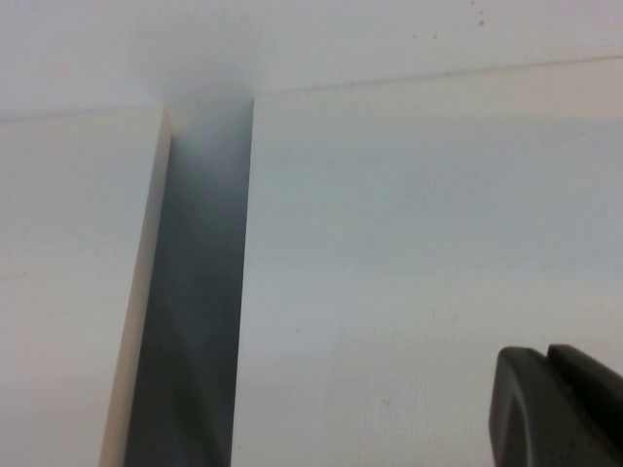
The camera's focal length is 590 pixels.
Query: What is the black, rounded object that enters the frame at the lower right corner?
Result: Gripper
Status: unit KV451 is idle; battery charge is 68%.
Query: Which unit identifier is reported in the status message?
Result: KV451
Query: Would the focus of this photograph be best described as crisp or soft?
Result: Soft
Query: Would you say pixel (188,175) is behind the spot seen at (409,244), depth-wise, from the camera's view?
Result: Yes
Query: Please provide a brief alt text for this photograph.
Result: Plain white surfaces are separated by a dark vertical gap with a tan edge on its left side.
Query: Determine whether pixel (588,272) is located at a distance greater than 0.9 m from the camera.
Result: No
